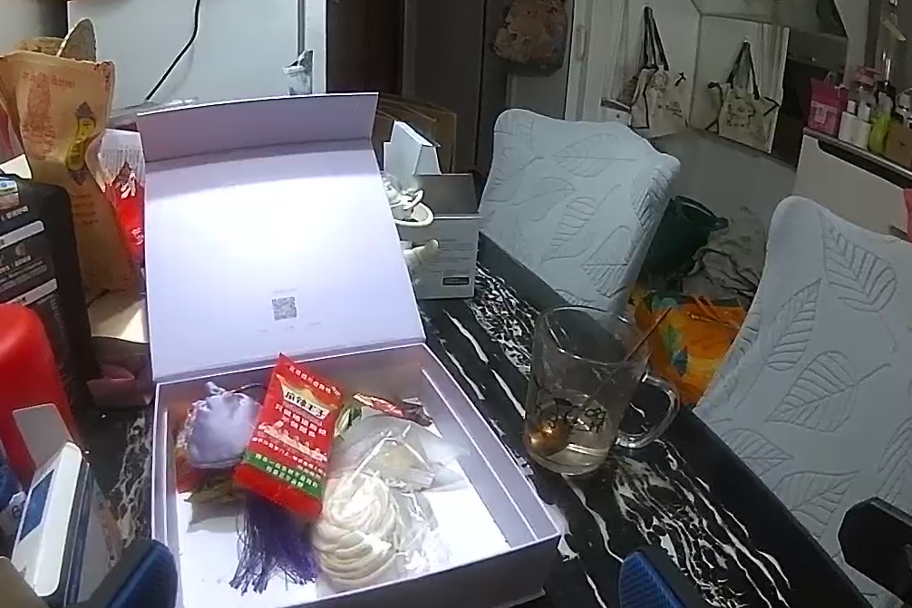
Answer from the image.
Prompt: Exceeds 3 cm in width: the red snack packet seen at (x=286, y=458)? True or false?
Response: True.

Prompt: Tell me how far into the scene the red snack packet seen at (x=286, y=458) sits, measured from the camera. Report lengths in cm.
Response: 34.1

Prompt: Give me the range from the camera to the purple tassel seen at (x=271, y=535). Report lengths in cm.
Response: 33.6

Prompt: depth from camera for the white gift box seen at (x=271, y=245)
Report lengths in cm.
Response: 45.2

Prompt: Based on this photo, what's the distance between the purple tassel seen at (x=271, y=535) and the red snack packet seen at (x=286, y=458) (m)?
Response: 0.050

